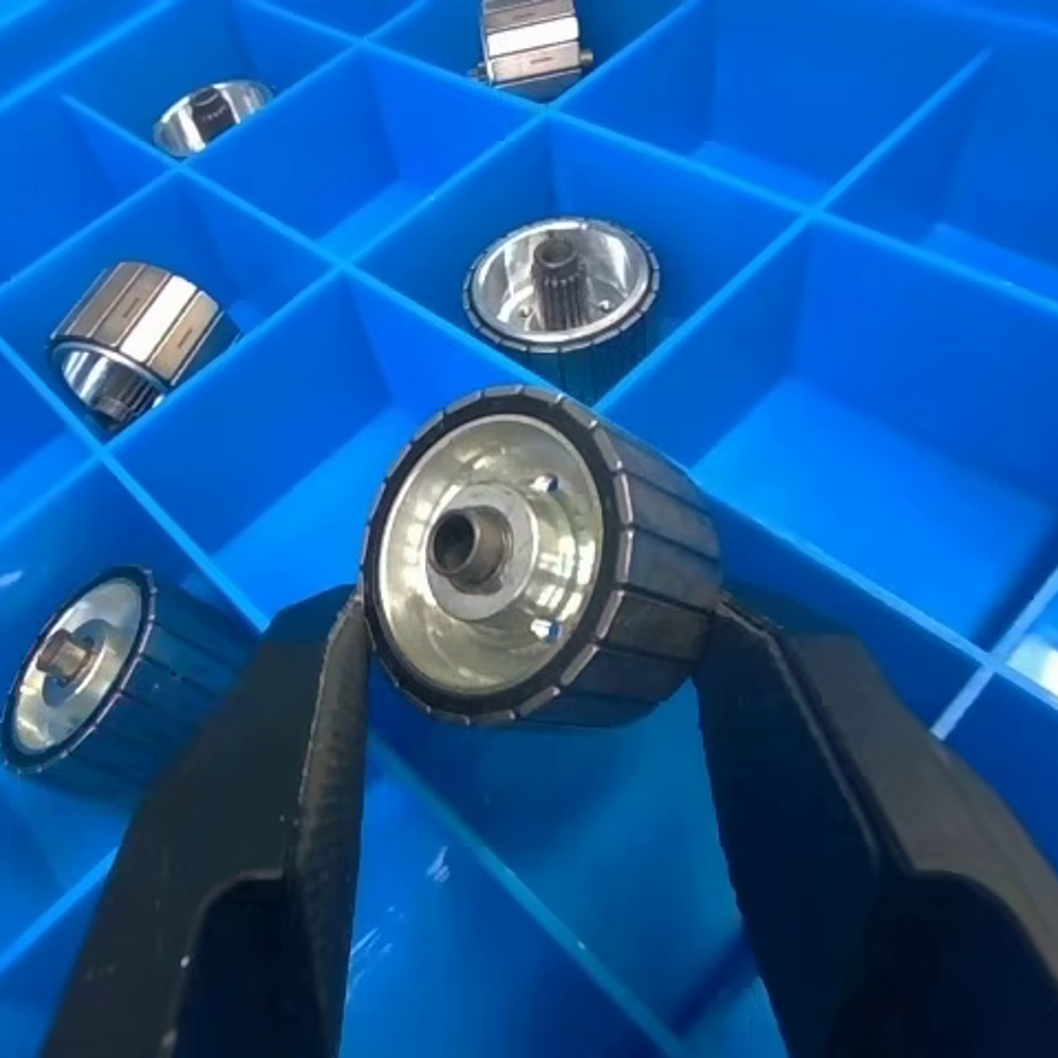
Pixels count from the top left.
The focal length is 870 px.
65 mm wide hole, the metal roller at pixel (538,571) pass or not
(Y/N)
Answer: Y
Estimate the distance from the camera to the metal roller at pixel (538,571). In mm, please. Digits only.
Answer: 91
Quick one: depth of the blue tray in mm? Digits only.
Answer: 148
